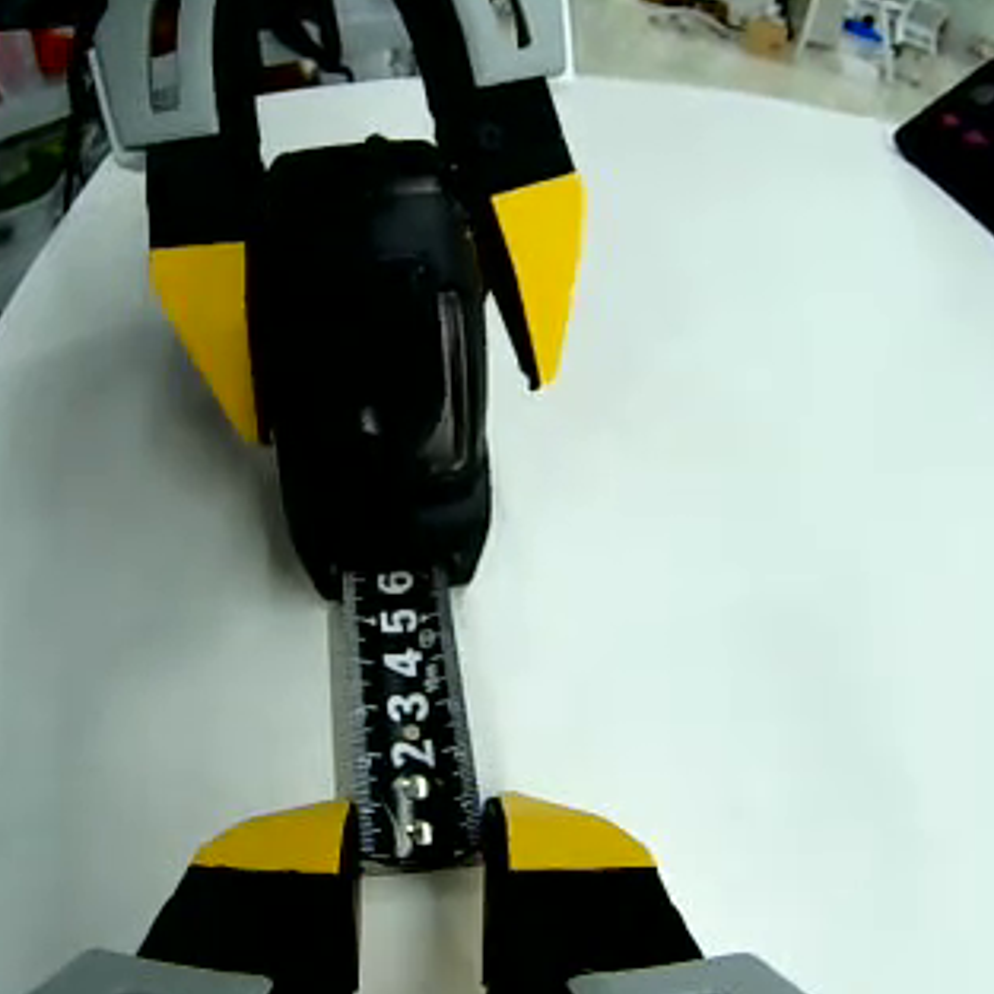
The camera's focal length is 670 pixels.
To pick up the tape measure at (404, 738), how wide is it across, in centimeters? Probably around 2.5 centimeters.
